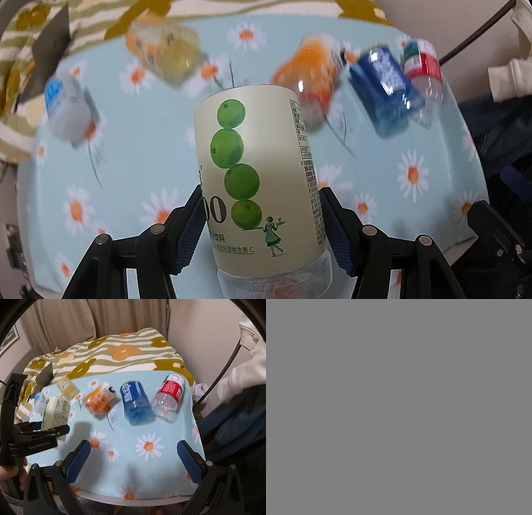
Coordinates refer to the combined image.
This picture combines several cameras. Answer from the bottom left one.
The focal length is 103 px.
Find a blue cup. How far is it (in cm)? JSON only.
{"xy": [134, 402], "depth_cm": 22.0}
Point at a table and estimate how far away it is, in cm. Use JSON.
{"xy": [126, 475], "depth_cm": 19.9}
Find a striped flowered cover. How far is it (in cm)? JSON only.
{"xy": [108, 354], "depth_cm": 73.8}
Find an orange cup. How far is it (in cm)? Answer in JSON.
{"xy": [100, 402], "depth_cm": 24.8}
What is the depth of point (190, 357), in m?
0.73
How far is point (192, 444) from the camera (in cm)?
18.6
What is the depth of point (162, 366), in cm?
47.9
